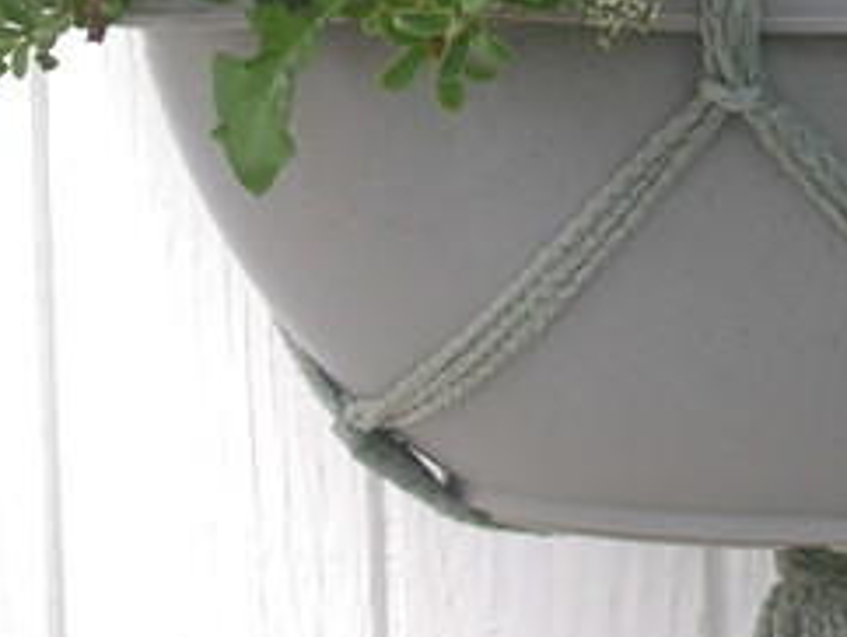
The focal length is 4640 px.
**Question:** how wide the green leaf near (260, 96) is?
**Answer:** The green leaf near (260, 96): about 18 millimeters.

